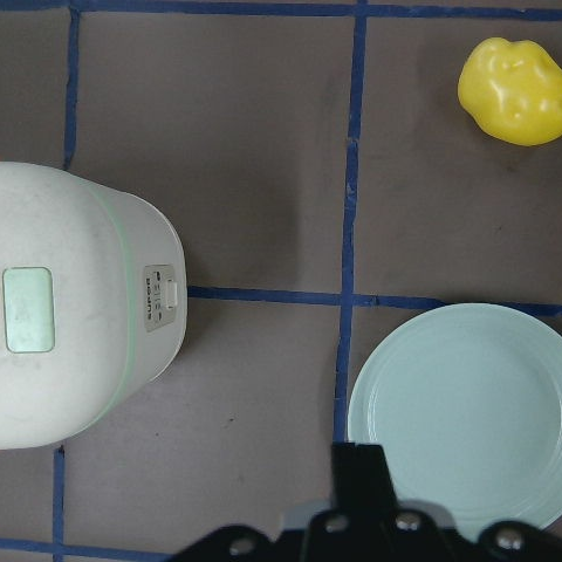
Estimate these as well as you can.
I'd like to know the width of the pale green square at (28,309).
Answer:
~2.5 centimeters
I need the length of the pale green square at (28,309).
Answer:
~4.5 centimeters
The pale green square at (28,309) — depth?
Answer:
~28.6 centimeters
